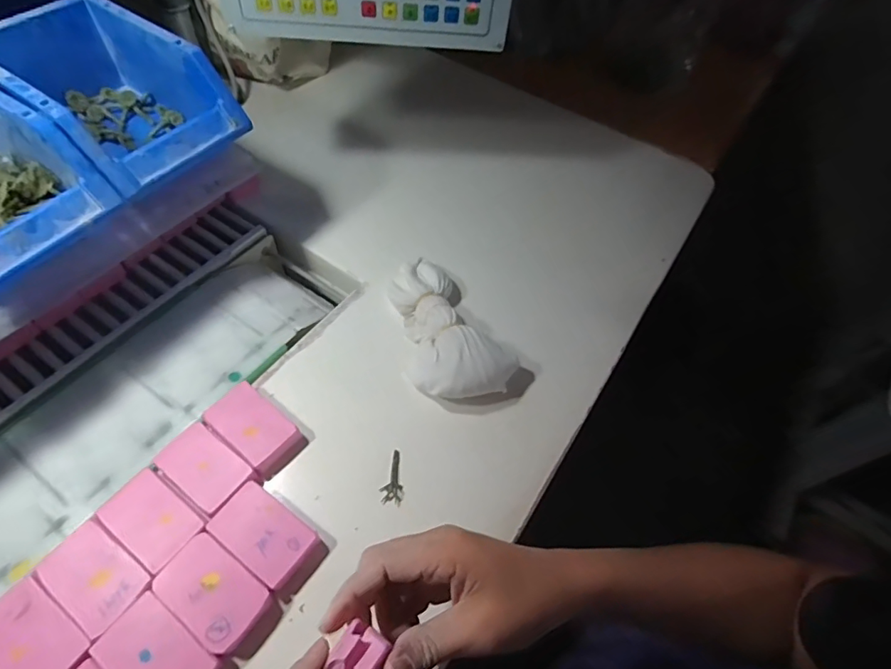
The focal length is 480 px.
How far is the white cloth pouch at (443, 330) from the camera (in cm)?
45.0
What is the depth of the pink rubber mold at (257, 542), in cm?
35.5
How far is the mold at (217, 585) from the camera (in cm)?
33.2
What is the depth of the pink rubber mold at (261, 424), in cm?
39.6
